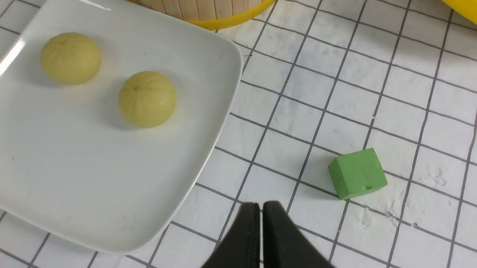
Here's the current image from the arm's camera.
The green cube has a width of 4 cm.
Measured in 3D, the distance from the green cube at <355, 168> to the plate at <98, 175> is 24 cm.
